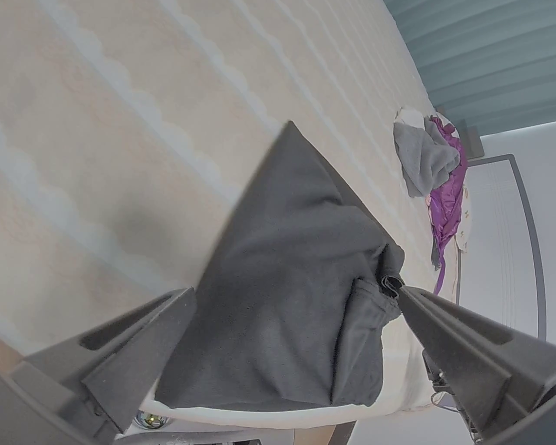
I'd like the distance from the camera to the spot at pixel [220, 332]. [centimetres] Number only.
14.0
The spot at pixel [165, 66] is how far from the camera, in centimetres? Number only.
12.3
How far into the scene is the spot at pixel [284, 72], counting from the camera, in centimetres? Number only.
20.1
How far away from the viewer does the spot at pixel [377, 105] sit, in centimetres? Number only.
36.7
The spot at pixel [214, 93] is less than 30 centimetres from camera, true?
Yes.
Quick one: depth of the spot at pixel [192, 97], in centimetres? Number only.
13.9
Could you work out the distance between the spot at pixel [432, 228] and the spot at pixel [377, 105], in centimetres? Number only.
44.9
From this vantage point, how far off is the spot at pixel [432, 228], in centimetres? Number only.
60.6
